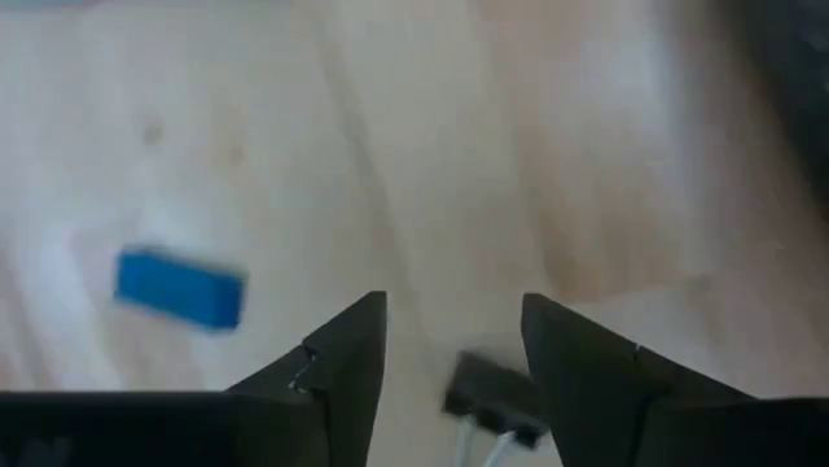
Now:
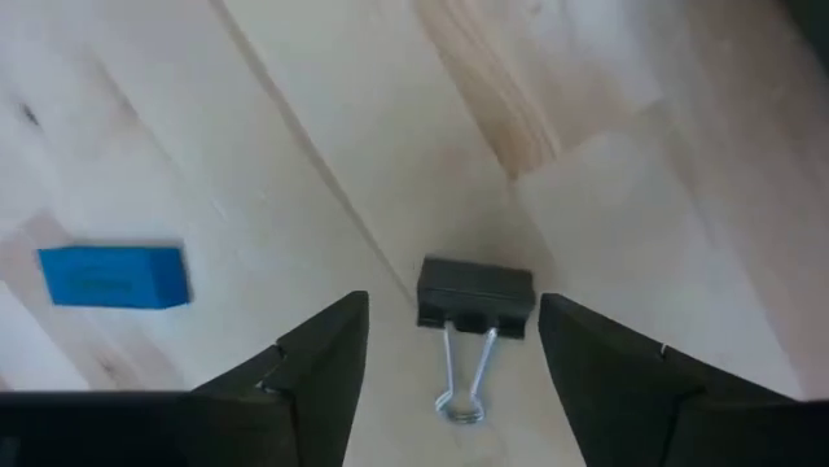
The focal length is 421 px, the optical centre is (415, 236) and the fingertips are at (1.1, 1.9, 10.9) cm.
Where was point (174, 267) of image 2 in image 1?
[232, 293]
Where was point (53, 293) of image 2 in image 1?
[118, 294]
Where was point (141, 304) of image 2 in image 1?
[194, 319]
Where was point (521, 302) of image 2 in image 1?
[537, 413]
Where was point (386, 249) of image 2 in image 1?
[429, 333]
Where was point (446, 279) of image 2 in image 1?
[475, 375]
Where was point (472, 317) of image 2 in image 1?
[492, 414]
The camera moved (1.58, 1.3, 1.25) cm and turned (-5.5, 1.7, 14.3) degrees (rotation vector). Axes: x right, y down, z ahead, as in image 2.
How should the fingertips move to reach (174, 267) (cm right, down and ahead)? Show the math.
Match in image 1: (232, 293)
Lens distortion: small
Corrected for the turn = (232, 293) rotated by (5.5, -1.7, -14.3) degrees = (235, 298)
Shift in x = 235 - 174 = 61 px
Pixels from centre = 235 - 415 = -180 px
Depth = (focal length × move right - pixels from centre × move ahead) / shift = (421 × 1.58 - (-180) × 1.25) / 61 = (665.18 - (-225)) / 61 = 890.18 / 61 = 14.6 cm
Right of the camera = (x - centre x) × depth / focal length = (174 - 415) × 14.6 / 421 = -8.4 cm
Down from the camera = (y - centre y) × depth / focal length = (267 - 236) × 14.6 / 421 = 1.1 cm
From the fingertips = (right, down, depth) - fingertips = (-8.4, 1.1, 14.6) - (1.1, 1.9, 10.9) = (-9.5, -0.8, 3.7) cm
Between the fingers? no
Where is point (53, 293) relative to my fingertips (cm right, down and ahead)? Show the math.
Match in image 1: (118, 294)
Lens distortion: small
Corrected for the turn = (118, 294) rotated by (5.5, -1.7, -14.3) degrees = (123, 328)
Shift in x = 123 - 53 = 70 px
Pixels from centre = 123 - 415 = -292 px
Depth = (focal length × move right - pixels from centre × move ahead) / shift = (421 × 1.58 - (-292) × 1.25) / 70 = (665.18 - (-365)) / 70 = 1030.18 / 70 = 14.7 cm
Right of the camera ≈ -12.8 cm
Down from the camera ≈ 2.0 cm
From the fingertips = (right, down, depth) - fingertips = (-12.8, 2.0, 14.7) - (1.1, 1.9, 10.9) = (-13.9, 0.1, 3.8) cm
Between the fingers? no
